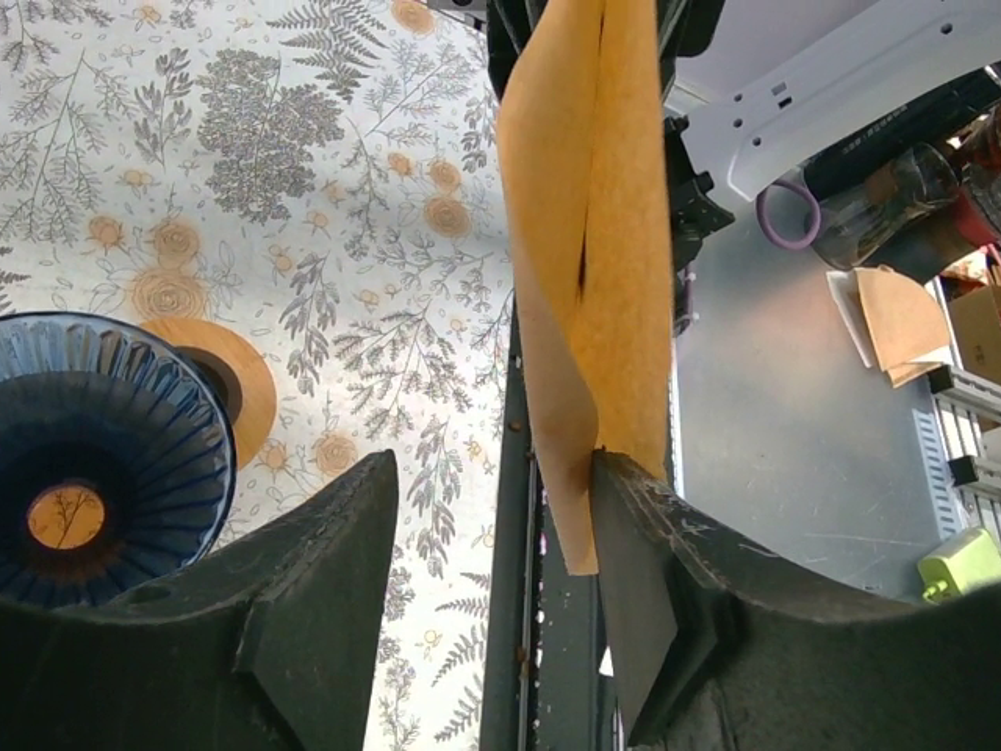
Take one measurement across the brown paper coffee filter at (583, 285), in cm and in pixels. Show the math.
Actual size ≈ 3.3 cm
Endpoints: (517, 290), (670, 280)
Size in pixels = √((670 − 517)² + (290 − 280)²) = 153 px
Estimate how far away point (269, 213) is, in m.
0.470
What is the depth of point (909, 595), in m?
0.625
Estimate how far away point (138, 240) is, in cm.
42.1
